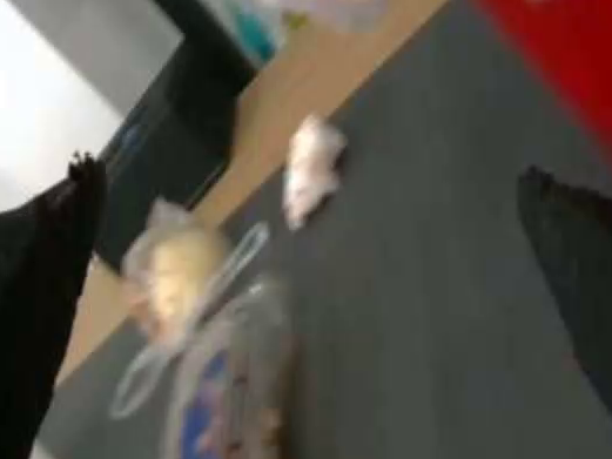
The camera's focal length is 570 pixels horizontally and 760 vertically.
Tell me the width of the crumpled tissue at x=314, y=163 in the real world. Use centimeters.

Close to 4.4 cm.

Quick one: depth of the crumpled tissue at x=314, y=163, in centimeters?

Roughly 43.1 cm.

